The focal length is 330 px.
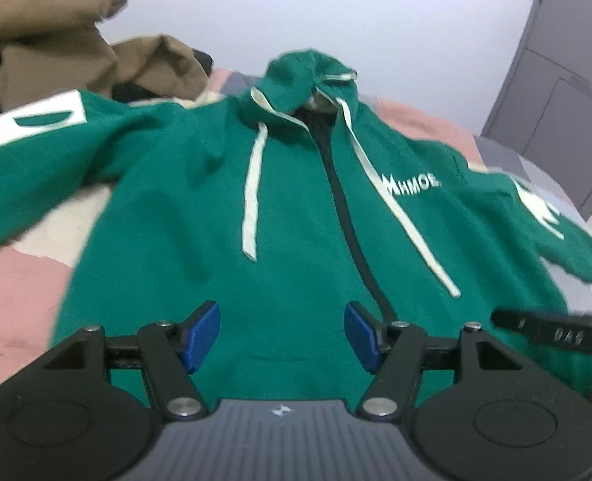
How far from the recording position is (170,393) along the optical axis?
0.065 metres

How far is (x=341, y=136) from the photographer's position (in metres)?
0.487

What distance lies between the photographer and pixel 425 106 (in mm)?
1580

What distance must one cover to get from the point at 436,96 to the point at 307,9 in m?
0.804

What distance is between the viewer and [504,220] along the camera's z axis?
37.1 cm

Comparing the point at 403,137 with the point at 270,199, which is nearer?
the point at 270,199

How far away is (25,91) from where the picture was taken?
281 mm

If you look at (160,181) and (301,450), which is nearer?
(301,450)

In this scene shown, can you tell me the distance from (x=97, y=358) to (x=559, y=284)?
0.588 meters

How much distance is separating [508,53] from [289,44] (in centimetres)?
119.2

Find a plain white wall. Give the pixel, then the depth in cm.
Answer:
[372,5], 123.0 cm

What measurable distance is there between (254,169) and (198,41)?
1340 mm

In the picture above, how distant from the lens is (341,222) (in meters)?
0.371

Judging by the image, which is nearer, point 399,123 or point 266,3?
point 399,123

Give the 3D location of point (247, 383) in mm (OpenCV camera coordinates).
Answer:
(-34, 102, 218)

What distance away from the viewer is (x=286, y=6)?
1243 mm

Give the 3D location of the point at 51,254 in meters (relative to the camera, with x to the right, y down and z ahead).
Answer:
(-0.231, 0.014, 0.250)

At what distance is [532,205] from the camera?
0.550 m
